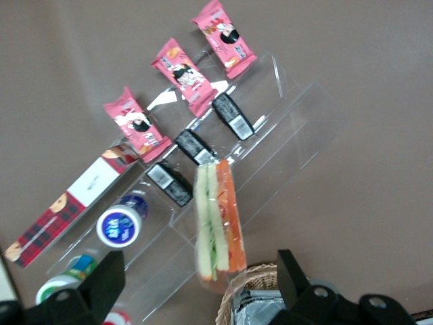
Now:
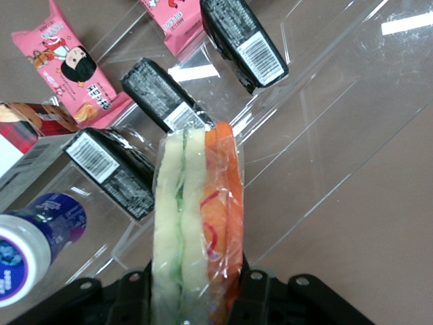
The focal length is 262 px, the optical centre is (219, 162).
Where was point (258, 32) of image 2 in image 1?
[239, 115]
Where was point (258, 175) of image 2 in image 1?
[246, 181]
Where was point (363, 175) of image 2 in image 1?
[314, 180]
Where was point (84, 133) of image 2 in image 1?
[156, 165]
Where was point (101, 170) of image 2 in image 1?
[164, 182]
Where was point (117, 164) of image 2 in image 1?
[172, 180]
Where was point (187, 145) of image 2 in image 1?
[208, 171]
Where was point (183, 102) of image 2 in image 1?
[204, 149]
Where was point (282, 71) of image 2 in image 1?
[251, 133]
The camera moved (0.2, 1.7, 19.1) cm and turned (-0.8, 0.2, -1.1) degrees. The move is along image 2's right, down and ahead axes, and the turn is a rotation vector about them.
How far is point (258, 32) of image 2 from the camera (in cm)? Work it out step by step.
Same point in image 1: (239, 115)
Lens distortion: small
With the camera's turn undone = (239, 115) rotated by (0.8, -0.2, 1.1) degrees = (239, 112)
Parallax in y = 112 - 32 = 80 px
Pixels from centre = 112 - 162 = -50 px
Depth = (focal length × move down - pixels from centre × move ahead) / parallax = (262 × 1.7 - (-50) × 19.1) / 80 = (445.4 - (-955)) / 80 = 1400.4 / 80 = 17.5 cm
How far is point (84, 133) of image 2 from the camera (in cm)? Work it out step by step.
Same point in image 1: (156, 165)
Lens distortion: small
With the camera's turn undone = (156, 165) rotated by (0.8, -0.2, 1.1) degrees = (155, 160)
Parallax in x = 155 - 84 = 71 px
Pixels from centre = 155 - 219 = -64 px
Depth = (focal length × move right - pixels from centre × move ahead) / parallax = (262 × 0.2 - (-64) × 19.1) / 71 = (52.4 - (-1222.4)) / 71 = 1274.8 / 71 = 18.0 cm
